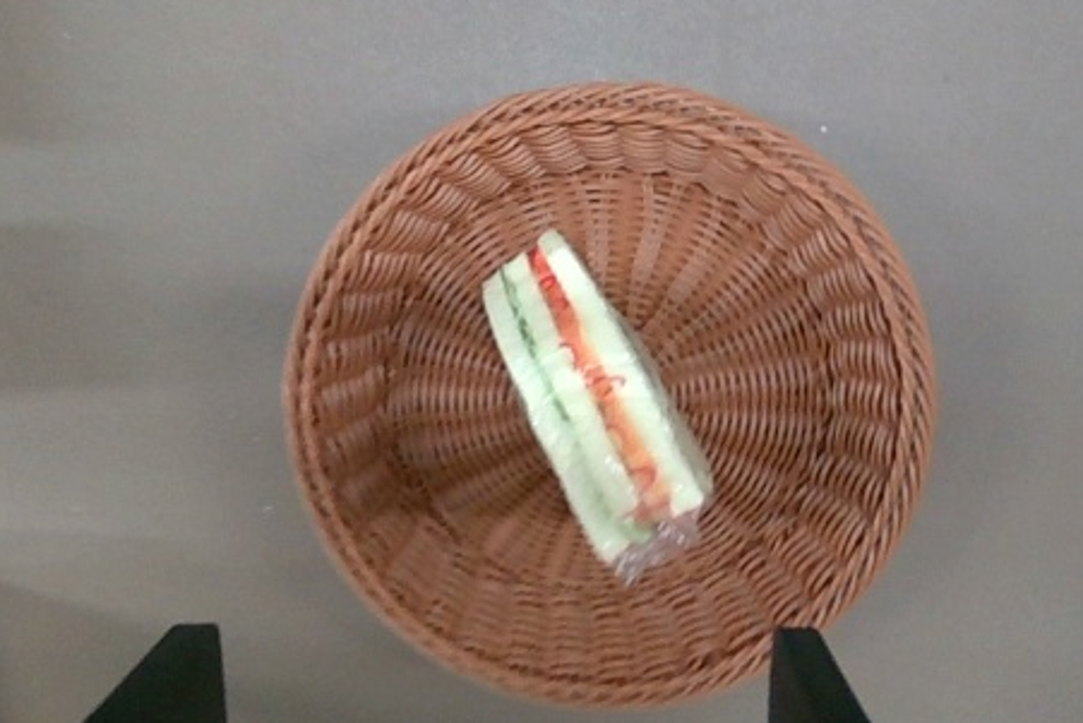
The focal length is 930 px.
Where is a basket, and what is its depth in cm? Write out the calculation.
Location: (755, 275)
Endpoints: (286, 395), (932, 395)
Apparent span = 932 - 286 = 646 px
True span ≈ 29.0 cm
Depth = focal length × true span / apparent span = 930 × 29.0 / 646 = 41.7 cm
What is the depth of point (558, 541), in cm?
47.7
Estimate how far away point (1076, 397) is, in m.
0.469
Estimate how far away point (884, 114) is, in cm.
44.3
